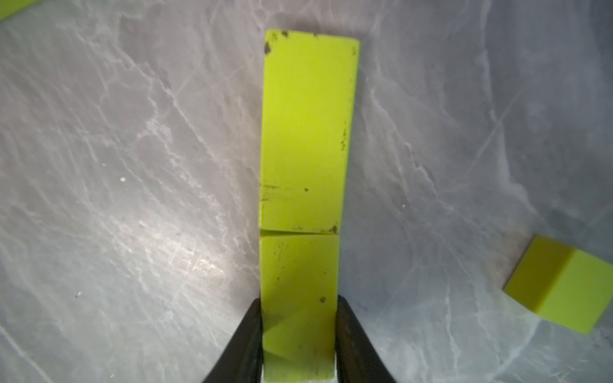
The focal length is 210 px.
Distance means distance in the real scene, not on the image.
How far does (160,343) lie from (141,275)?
33 mm

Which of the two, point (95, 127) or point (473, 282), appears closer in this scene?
point (95, 127)

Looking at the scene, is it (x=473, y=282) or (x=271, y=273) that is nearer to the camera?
(x=271, y=273)

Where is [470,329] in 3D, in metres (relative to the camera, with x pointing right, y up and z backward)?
(0.086, -0.066, -0.108)

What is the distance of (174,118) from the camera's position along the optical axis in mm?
83

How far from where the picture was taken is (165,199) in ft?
0.29

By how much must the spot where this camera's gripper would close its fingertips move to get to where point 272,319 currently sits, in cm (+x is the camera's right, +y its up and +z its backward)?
(-1.1, 0.3, 1.3)

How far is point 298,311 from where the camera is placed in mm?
82

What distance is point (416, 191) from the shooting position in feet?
0.31

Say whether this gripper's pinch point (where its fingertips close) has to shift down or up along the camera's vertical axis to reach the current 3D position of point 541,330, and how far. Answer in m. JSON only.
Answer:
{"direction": "down", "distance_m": 0.018}

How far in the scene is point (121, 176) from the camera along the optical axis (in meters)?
0.09

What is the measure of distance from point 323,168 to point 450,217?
6.6 centimetres

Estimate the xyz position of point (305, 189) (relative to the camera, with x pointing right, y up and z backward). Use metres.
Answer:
(0.002, -0.001, -0.077)

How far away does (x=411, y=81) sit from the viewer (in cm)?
8.6

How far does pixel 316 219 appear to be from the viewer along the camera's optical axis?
0.08m

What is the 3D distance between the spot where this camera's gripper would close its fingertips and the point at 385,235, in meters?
0.05

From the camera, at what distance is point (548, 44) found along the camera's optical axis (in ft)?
0.29

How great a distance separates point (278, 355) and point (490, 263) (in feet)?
0.34

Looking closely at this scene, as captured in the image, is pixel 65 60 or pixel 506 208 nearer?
pixel 65 60

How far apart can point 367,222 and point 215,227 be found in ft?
0.21

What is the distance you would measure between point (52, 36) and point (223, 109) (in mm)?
62

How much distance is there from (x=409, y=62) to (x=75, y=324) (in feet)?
0.58

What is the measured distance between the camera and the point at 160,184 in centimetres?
8.7

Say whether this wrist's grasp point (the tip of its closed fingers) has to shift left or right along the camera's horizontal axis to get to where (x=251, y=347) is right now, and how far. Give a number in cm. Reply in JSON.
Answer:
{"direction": "left", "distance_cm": 1.7}

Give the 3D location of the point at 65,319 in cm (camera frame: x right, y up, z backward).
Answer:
(-10.3, -5.5, -9.4)
